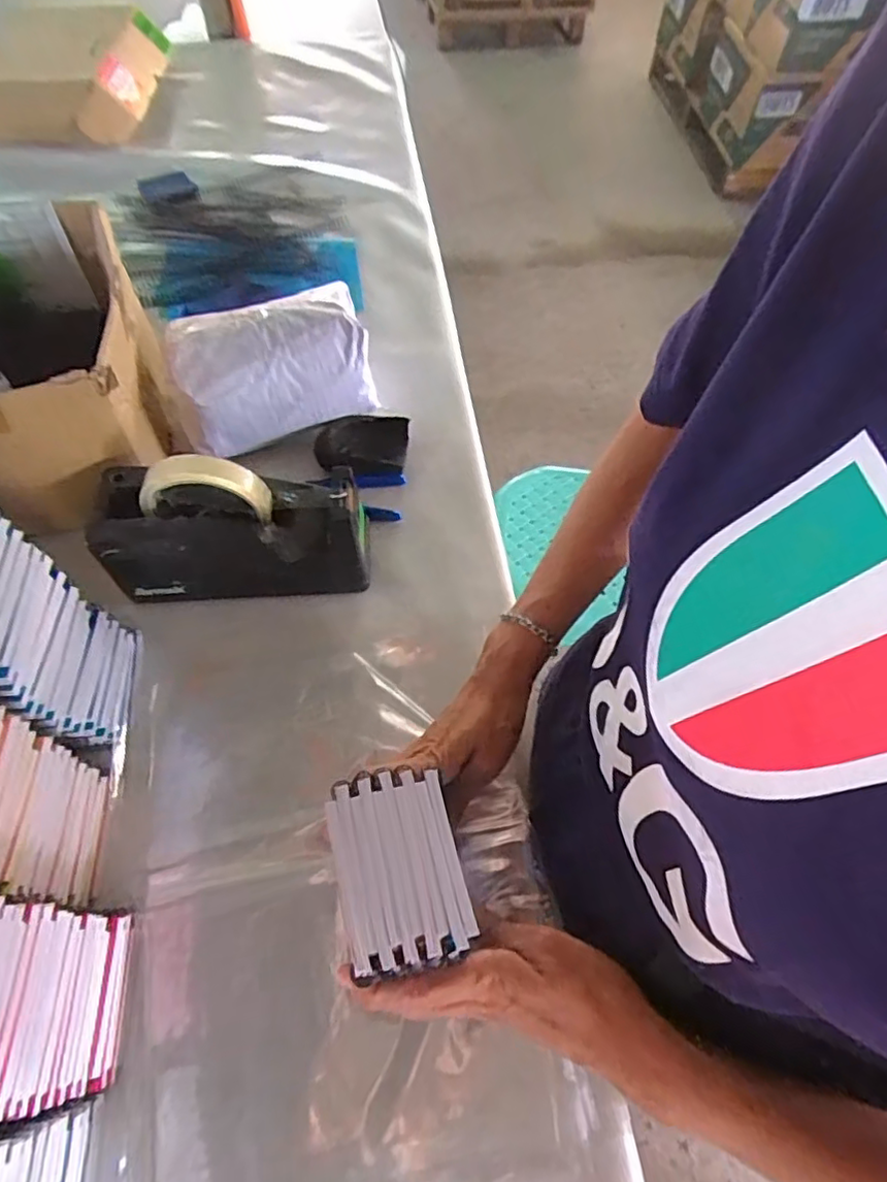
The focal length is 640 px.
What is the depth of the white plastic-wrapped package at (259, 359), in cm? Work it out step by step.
Opposite edges: (174, 381), (368, 334)
Real size ≈ 19.0 cm
Size in pixels = sqrt((368 - 174)^2 + (381 - 334)^2) = 200 px
Distance from the camera = focal length * real size / size in pixels = 640 * 19.0 / 200 = 60.8 cm
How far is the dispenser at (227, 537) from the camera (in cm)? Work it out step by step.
Opposite edges: (85, 535), (368, 520)
Real size ≈ 22.8 cm
Size in pixels = sqrt((368 - 85)^2 + (535 - 520)^2) = 283 px
Distance from the camera = focal length * real size / size in pixels = 640 * 22.8 / 283 = 51.6 cm
